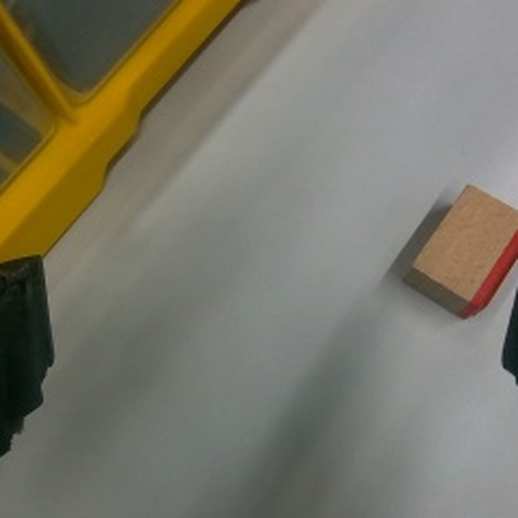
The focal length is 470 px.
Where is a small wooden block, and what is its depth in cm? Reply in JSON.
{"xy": [473, 249], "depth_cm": 14.4}
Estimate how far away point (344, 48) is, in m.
0.197
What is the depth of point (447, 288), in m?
0.141
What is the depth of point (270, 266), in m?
0.167
